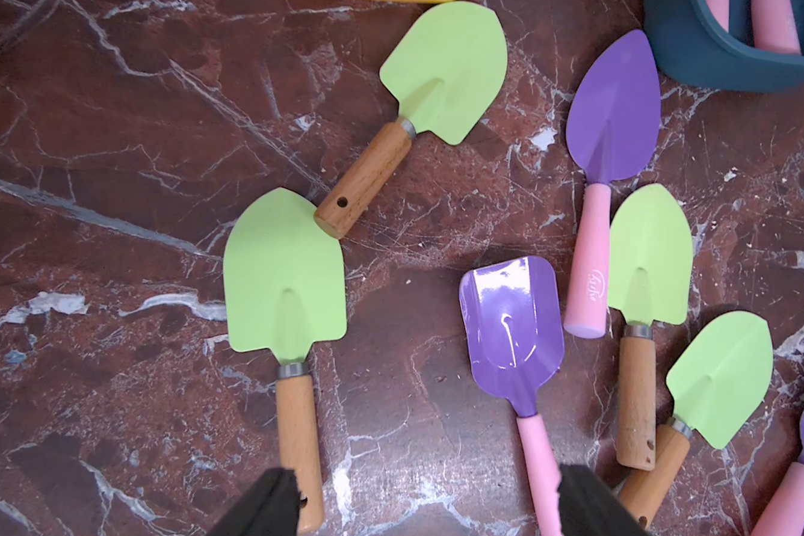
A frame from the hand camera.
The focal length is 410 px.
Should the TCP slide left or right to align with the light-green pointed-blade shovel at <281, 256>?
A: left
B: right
A
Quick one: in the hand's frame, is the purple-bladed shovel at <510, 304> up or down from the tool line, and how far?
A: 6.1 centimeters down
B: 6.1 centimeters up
A
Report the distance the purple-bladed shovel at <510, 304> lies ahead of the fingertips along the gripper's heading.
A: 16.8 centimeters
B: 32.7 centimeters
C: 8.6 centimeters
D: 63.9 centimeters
A
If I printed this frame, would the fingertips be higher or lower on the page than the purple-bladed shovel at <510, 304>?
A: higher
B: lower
B
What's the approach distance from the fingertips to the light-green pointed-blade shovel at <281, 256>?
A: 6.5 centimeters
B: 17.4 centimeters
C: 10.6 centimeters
B
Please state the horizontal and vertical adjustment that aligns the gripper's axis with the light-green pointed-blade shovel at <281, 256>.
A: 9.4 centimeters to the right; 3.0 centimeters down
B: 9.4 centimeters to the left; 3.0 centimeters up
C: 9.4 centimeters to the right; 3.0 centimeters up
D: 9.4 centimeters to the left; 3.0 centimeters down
D
